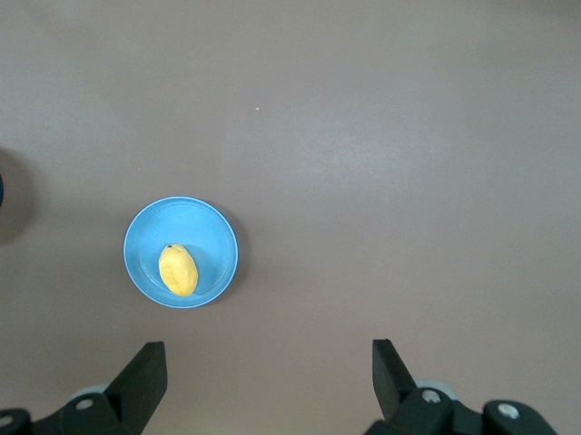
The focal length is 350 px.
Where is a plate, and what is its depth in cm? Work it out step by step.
Location: (203, 226)
Edge pixels: (123, 252), (238, 252)
Size in pixels = 238 - 123 = 115 px
True size ≈ 19.9 cm
Depth = focal length · true size / size in pixels = 350 · 19.9 / 115 = 60.6 cm
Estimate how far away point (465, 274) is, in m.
0.642
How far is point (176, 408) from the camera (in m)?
0.661
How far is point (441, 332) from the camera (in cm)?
65.3
